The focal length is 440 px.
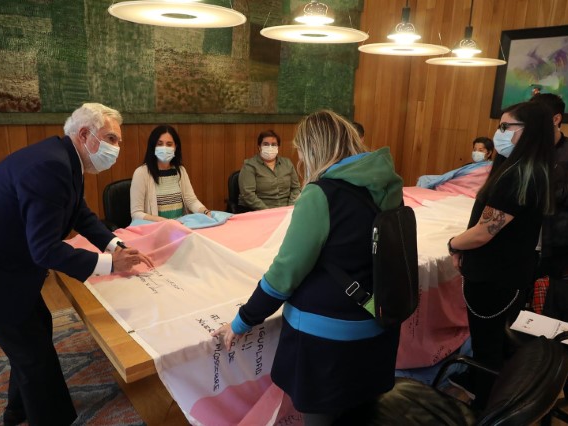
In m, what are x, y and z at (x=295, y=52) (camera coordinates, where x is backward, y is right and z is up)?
(-4.55, 0.12, 1.67)

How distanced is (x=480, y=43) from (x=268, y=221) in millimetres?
3634

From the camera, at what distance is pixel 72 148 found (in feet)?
5.01

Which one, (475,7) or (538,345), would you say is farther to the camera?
(475,7)

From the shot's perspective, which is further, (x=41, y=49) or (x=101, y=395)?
(x=41, y=49)

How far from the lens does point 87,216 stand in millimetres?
1862

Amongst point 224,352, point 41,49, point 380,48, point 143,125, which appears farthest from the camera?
point 143,125

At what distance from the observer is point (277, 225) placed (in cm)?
249

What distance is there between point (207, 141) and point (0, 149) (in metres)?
1.70

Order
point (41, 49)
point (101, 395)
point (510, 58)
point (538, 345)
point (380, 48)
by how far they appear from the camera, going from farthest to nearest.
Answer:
point (510, 58), point (41, 49), point (380, 48), point (101, 395), point (538, 345)

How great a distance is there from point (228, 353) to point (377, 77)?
457cm

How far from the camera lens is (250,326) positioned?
4.41ft

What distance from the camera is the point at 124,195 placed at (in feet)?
9.78

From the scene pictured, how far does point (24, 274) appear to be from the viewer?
1.52 meters

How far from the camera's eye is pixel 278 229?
2.37 metres

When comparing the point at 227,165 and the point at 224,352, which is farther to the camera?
the point at 227,165

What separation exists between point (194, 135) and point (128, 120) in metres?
0.65

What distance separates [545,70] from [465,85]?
84 centimetres

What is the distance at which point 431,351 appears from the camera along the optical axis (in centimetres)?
240

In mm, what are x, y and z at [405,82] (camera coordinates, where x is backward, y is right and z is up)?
(-5502, 1526, 1639)

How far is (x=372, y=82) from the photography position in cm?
528

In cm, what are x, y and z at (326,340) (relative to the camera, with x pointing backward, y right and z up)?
(-127, 12, -37)

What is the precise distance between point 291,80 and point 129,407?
11.6 feet
